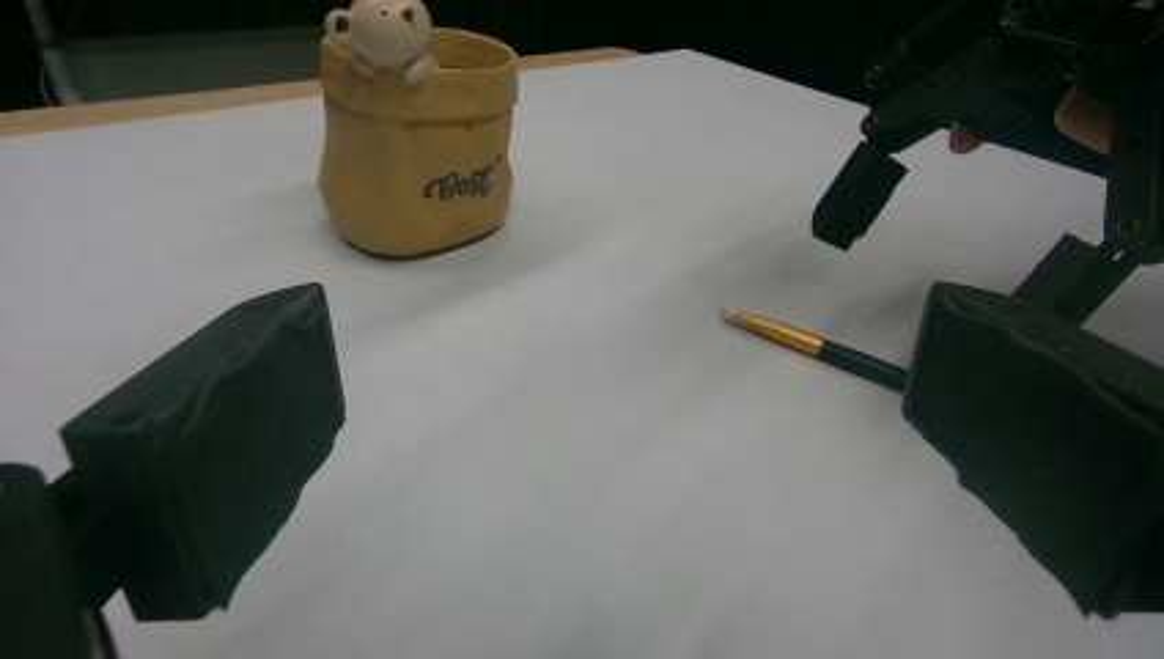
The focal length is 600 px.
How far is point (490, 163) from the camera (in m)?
0.25
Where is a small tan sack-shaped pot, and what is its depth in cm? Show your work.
Position in the image: (413, 168)
Edges: (328, 139), (507, 143)
Apparent size = √((507 − 328)² + (143 − 139)²) = 179 px
Real size ≈ 7.1 cm
Depth = focal length × real size / apparent size = 600 × 7.1 / 179 = 23.8 cm
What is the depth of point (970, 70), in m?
0.20
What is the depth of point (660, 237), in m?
0.30
